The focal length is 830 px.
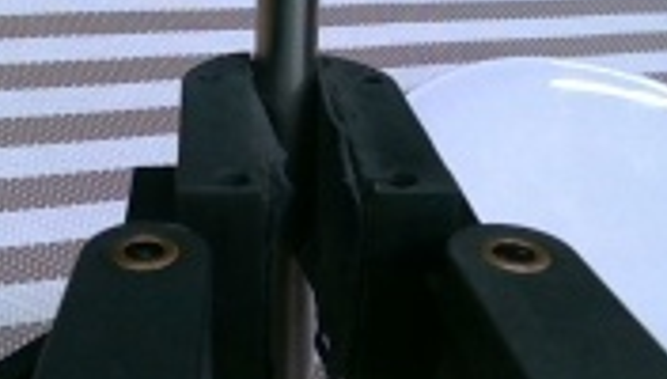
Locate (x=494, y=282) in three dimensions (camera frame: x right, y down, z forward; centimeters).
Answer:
(1.3, 0.7, 7.2)

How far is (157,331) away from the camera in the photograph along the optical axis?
2.46 inches

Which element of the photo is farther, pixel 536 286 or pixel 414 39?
pixel 414 39

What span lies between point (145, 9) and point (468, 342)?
23.9 cm

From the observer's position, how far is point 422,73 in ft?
1.003

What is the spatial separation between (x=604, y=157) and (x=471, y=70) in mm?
54

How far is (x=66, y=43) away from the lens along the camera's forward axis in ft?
0.868

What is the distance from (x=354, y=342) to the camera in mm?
85

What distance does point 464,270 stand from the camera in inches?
2.90

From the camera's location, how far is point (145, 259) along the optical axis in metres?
0.071

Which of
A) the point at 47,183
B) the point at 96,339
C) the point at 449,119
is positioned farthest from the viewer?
the point at 449,119

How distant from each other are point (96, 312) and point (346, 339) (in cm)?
3.0

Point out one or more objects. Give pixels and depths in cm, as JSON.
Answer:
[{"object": "plate", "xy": [630, 202], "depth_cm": 28.8}]

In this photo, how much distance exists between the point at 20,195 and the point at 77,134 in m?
0.028

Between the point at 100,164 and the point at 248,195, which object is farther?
the point at 100,164

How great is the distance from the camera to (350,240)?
0.084 metres

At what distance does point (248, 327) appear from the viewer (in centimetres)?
8.2

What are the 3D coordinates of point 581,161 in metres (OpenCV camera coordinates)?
(0.082, -0.010, 0.292)
